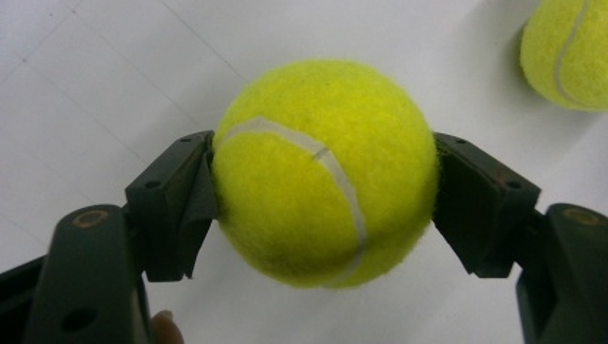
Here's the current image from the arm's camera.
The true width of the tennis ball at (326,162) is 53 mm.
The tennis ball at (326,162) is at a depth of 60 mm.
